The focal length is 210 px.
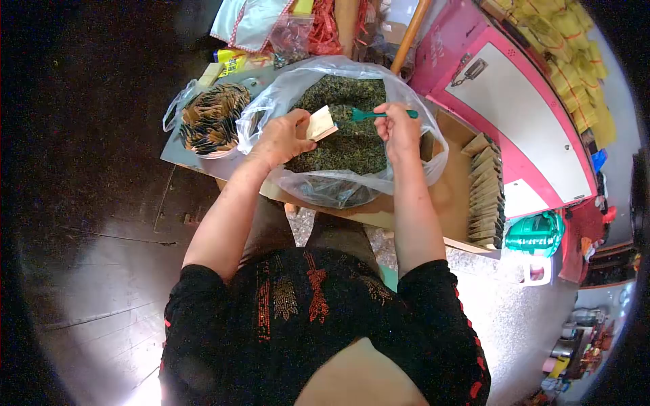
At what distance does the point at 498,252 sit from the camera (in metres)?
0.496

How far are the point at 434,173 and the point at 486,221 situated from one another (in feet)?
0.893

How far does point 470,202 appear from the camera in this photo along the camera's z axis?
52.3cm

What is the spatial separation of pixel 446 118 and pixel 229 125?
56.3 cm

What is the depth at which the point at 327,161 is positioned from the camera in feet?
1.233

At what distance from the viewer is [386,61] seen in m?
0.721

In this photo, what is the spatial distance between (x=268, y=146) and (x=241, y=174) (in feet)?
0.195

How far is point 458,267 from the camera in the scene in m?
1.091

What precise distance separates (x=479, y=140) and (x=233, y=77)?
739 millimetres

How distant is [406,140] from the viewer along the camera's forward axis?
29.3 cm

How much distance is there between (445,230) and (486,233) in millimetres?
165

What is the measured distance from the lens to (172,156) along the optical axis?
0.403 metres

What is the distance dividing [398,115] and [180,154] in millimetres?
489

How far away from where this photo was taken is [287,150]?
0.309 meters

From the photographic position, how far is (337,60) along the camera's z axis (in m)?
0.364

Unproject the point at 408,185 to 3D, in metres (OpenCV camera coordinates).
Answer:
(0.123, -0.025, 0.315)

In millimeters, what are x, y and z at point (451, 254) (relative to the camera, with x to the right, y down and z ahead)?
(750, 333, 1101)

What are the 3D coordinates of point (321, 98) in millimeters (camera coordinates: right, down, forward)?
(-21, -221, 409)
